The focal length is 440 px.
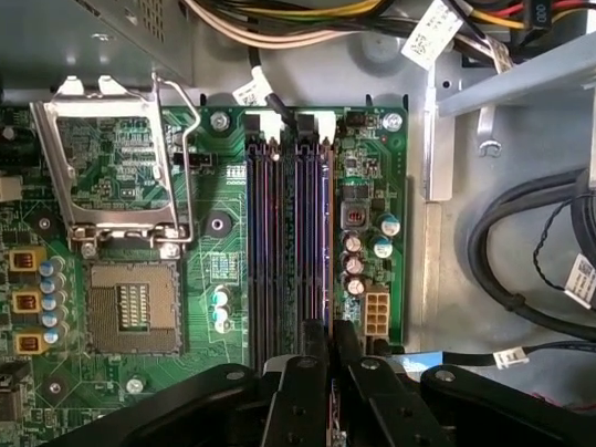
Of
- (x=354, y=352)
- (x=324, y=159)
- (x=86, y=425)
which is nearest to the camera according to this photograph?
(x=86, y=425)

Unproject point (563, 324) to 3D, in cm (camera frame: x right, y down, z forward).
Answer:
(11.6, 4.4, 19.0)

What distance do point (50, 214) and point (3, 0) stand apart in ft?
0.379

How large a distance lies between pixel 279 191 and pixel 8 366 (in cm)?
14.5

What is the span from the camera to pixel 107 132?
0.181m

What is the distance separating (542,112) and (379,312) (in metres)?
0.116

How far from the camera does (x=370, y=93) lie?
19.0 centimetres

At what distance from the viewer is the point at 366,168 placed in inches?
7.27

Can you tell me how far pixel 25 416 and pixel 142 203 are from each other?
0.113 metres

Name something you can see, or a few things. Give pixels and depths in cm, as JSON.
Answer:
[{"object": "green motherboard", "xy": [221, 235], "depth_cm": 18.7}, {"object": "white end latches", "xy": [270, 123], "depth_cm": 16.8}, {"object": "open silver processor socket", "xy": [134, 305], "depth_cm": 19.1}]

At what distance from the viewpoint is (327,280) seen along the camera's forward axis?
17.8 cm

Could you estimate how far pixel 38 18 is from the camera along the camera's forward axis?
9.9 cm

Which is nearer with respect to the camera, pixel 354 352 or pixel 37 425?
pixel 354 352

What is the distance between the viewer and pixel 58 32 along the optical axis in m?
0.109

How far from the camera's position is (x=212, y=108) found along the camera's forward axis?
0.180 metres

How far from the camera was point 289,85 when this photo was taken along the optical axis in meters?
0.188

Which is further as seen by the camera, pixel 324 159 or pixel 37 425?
pixel 37 425

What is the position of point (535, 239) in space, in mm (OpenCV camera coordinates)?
(111, 7, 203)
